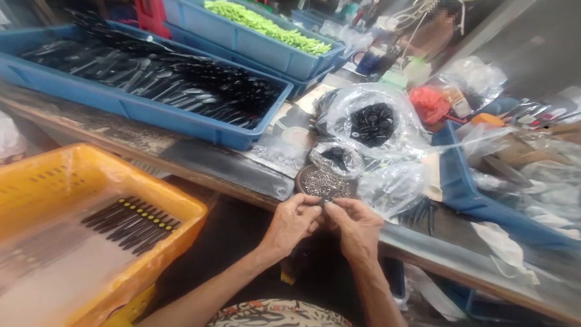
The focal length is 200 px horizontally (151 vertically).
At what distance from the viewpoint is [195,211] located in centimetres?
40.9

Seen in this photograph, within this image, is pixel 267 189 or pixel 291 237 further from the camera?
pixel 267 189

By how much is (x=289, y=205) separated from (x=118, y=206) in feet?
1.904

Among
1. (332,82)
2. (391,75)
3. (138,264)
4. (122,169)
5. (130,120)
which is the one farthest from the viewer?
(332,82)

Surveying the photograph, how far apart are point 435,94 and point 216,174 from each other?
0.979 meters

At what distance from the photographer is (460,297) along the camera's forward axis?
60.1 centimetres

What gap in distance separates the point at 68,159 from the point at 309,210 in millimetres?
530

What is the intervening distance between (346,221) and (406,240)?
0.156 metres

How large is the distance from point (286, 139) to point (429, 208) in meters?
0.359

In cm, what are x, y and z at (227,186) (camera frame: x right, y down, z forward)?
(-10.1, 5.1, 31.7)

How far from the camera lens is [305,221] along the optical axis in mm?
249

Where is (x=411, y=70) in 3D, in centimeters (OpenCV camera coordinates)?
(60.9, -61.5, 103.6)

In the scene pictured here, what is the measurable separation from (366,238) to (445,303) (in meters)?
1.049

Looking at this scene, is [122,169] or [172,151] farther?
[122,169]

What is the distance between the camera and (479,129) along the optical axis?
1.494 ft

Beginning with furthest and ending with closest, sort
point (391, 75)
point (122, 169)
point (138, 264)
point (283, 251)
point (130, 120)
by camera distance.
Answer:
point (391, 75) > point (122, 169) > point (130, 120) > point (138, 264) > point (283, 251)

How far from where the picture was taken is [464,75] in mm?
821

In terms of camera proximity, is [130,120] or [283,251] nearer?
[283,251]

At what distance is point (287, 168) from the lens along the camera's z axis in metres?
0.377

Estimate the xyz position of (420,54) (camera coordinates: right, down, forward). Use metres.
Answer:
(1.074, -1.185, 1.719)

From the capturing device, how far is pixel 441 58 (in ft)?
15.034

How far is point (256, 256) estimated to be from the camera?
219 millimetres

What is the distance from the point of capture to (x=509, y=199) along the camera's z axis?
0.413m
